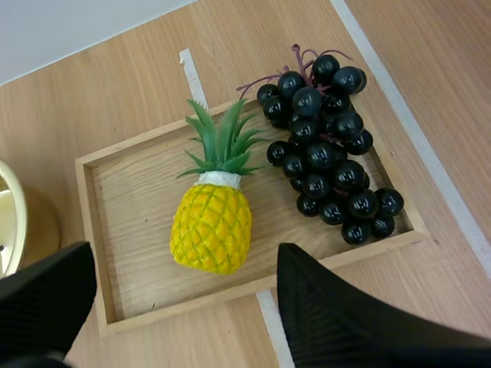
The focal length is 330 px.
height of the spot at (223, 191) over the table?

Approx. 58 mm.

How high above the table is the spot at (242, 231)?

Approx. 50 mm.

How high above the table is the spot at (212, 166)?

Approx. 62 mm.

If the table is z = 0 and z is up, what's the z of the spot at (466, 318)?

Approx. 0 mm.

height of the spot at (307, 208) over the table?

Approx. 29 mm.

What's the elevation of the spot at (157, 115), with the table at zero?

Approx. 0 mm.

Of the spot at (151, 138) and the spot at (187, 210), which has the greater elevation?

The spot at (187, 210).

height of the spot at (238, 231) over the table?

Approx. 54 mm.

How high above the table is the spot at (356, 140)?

Approx. 45 mm.

